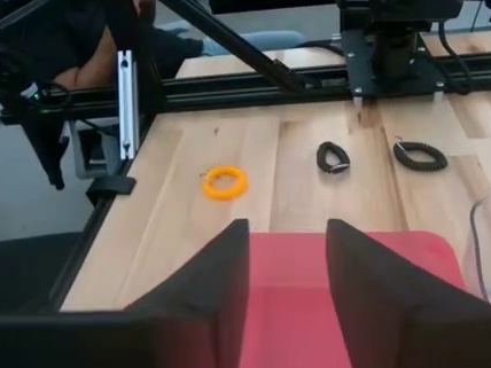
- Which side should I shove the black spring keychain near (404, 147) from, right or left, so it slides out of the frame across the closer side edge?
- Left.
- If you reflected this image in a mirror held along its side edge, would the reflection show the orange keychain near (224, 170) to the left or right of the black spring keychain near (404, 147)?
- Right.
